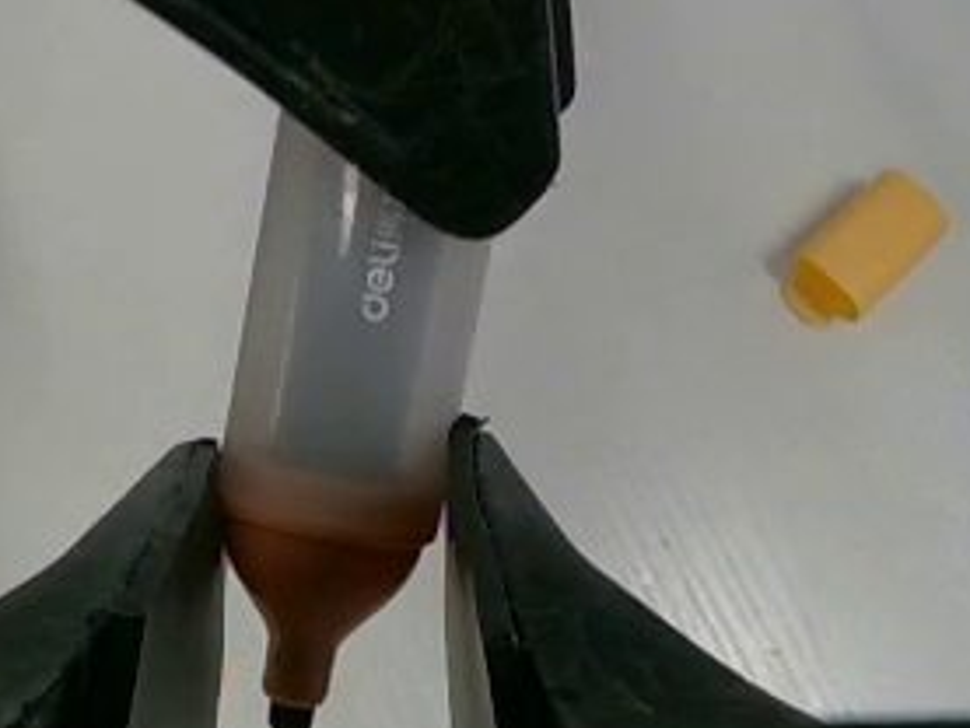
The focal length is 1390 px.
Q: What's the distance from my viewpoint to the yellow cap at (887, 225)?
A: 35.8 cm
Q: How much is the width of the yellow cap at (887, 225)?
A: 2.4 cm
